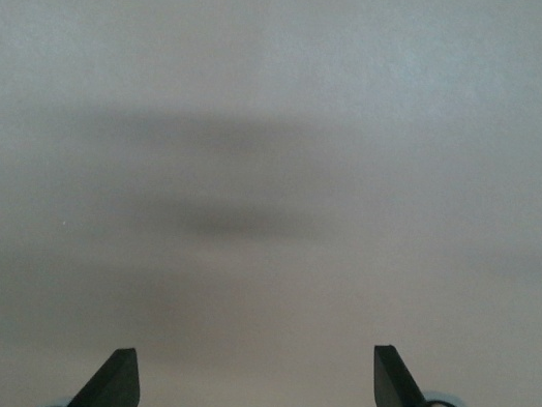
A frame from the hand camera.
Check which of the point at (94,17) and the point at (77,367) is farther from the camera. That would be the point at (77,367).
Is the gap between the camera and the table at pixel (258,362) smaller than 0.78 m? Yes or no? Yes
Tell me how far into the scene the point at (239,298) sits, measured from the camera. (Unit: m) The camera is 0.447 m from the point at (239,298).
